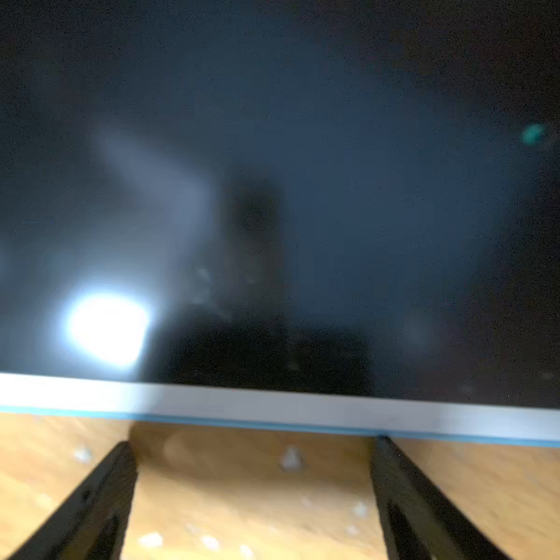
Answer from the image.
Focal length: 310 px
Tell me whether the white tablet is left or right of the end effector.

Should be right.

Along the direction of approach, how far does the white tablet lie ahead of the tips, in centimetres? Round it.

Estimated 2 centimeters.

